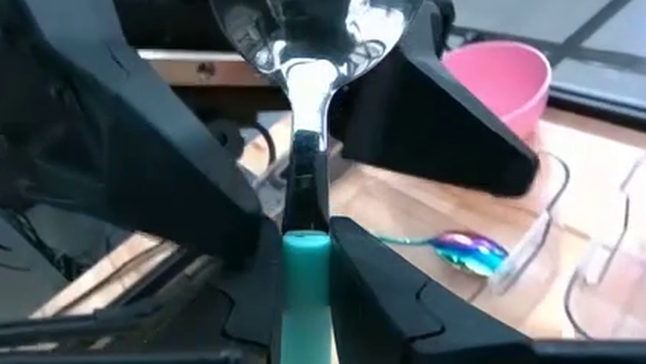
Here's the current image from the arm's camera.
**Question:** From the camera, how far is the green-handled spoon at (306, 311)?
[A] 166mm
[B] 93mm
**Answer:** B

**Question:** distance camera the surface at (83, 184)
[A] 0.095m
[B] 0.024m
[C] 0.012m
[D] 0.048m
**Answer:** A

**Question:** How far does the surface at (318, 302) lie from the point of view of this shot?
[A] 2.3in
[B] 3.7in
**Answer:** B

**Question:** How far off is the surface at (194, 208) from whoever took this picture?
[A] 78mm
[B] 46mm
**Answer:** A

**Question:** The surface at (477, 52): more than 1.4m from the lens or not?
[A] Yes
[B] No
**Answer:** B

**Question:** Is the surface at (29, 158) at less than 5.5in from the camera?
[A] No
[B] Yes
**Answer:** B

